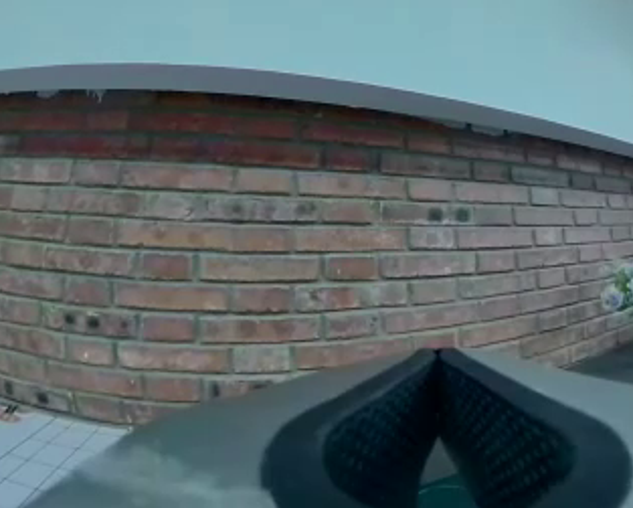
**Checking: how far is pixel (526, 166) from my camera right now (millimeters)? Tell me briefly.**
Looking through the camera, pixel (526, 166) is about 644 millimeters away.

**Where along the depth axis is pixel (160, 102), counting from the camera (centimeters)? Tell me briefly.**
In camera coordinates, pixel (160, 102) has a depth of 60 centimeters.

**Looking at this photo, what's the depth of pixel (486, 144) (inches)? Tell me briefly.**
Pixel (486, 144) has a depth from the camera of 25 inches.

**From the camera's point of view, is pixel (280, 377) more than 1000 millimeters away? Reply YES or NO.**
NO

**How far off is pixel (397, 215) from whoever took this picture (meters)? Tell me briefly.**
From the lens, pixel (397, 215) is about 0.63 meters away.

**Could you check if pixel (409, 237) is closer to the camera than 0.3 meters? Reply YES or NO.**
NO

